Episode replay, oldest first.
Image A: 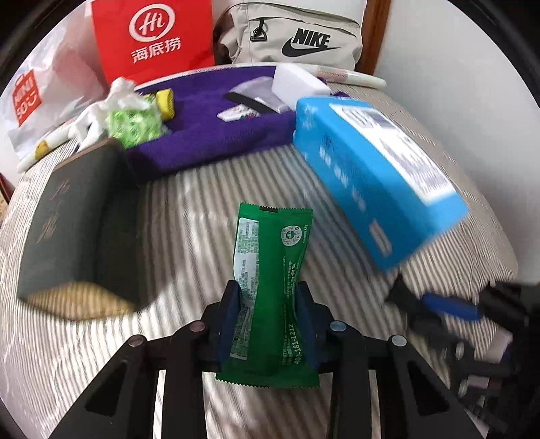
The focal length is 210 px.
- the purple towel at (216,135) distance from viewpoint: 159 millimetres.
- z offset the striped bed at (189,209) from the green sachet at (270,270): 36 millimetres.
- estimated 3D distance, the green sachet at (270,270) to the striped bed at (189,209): 84 millimetres.
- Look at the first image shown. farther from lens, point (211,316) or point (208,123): Point (208,123).
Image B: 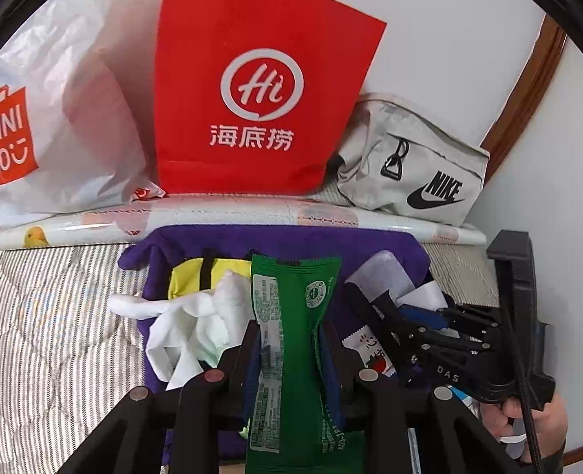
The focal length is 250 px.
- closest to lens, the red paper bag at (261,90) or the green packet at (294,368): The green packet.
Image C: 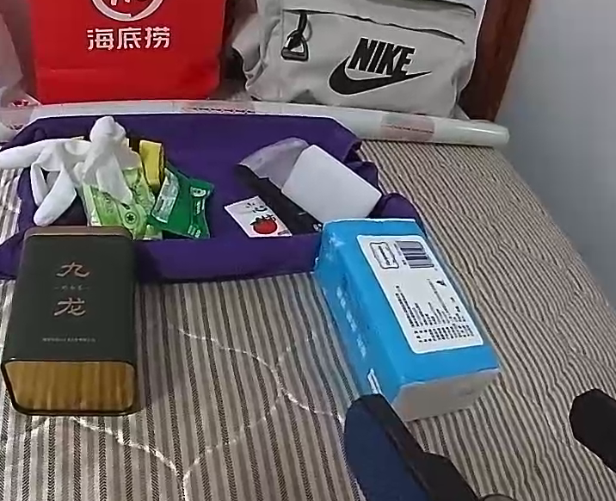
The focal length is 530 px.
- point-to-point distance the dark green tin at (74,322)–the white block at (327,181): 267 millimetres.
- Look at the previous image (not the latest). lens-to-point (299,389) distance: 95 millimetres.
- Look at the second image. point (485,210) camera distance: 545 millimetres.
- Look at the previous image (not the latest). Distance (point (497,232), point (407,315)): 536 millimetres.
